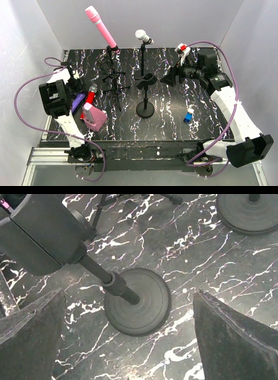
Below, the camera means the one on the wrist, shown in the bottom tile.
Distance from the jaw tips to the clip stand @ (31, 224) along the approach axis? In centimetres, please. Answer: 2.0 cm
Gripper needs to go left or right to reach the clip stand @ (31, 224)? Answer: left
